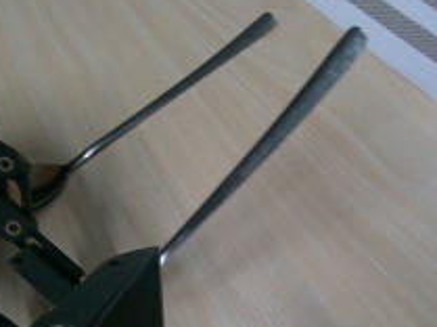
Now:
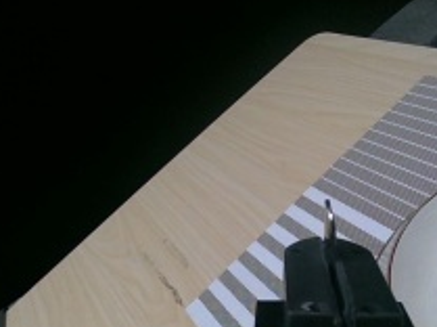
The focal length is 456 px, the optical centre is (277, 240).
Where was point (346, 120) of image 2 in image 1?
out of view
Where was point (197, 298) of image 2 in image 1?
out of view
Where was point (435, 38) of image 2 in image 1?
out of view
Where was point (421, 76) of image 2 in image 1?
out of view
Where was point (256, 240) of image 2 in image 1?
out of view
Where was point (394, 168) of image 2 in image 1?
out of view
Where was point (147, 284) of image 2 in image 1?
out of view
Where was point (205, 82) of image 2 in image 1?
out of view
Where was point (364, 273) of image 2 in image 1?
on the gripper
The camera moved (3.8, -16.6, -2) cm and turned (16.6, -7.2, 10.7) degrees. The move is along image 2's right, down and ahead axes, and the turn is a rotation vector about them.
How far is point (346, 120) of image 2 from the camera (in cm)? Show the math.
In image 1: out of view, so can't triangulate
Depth ≈ 43.0 cm
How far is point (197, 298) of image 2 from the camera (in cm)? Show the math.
In image 1: out of view, so can't triangulate
Depth ≈ 37.9 cm
